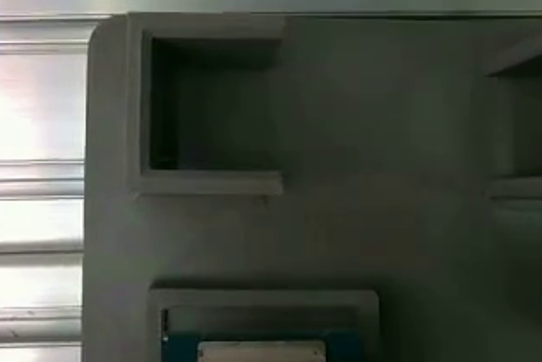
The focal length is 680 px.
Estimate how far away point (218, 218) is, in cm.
18.1
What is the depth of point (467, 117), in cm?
18.4
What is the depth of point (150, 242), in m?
0.180
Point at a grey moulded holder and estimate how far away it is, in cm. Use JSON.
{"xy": [201, 138], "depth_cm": 18.2}
